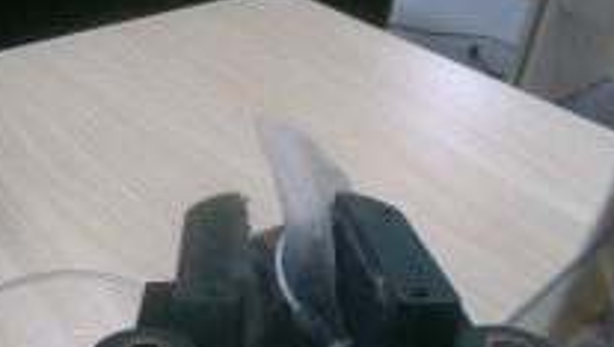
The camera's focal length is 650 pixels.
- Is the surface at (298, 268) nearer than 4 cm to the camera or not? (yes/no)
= no
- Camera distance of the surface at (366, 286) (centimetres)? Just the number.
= 8
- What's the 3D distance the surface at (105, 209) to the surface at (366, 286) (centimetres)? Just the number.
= 28
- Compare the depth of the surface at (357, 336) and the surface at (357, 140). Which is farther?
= surface at (357, 140)
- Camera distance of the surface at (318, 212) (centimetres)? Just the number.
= 10
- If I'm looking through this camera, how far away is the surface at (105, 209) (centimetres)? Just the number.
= 34
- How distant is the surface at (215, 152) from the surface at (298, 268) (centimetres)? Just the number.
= 31
